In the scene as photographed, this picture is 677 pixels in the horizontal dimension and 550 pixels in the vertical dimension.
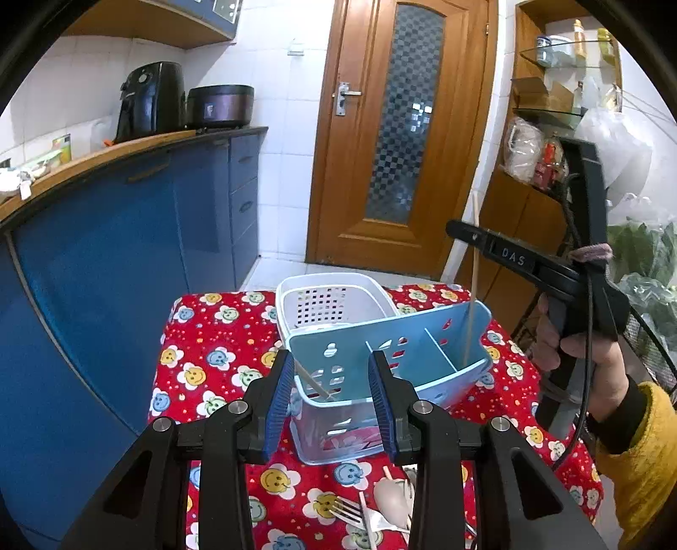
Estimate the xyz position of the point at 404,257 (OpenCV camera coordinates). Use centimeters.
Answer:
(43.0, -18.9, 152.5)

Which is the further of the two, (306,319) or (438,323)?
(306,319)

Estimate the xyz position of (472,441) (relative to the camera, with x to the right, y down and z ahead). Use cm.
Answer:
(4.3, 4.8, 6.3)

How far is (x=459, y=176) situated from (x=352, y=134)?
61.9cm

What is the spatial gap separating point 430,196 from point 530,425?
128.6cm

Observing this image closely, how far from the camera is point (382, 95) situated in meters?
1.002

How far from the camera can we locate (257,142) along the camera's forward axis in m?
1.133

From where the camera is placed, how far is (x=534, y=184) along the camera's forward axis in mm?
794

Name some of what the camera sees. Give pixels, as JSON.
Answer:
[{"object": "blue caddy", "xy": [394, 360]}]

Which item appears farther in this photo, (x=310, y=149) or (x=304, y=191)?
(x=304, y=191)

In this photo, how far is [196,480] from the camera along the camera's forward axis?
0.593 ft

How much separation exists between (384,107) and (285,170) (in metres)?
0.621

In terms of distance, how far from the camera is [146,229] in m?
0.494

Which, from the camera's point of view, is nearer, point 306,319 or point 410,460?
point 410,460

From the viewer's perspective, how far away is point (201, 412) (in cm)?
24.7

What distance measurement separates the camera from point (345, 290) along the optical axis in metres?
0.358

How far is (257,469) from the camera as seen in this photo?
0.208 meters

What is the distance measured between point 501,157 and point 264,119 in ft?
4.014
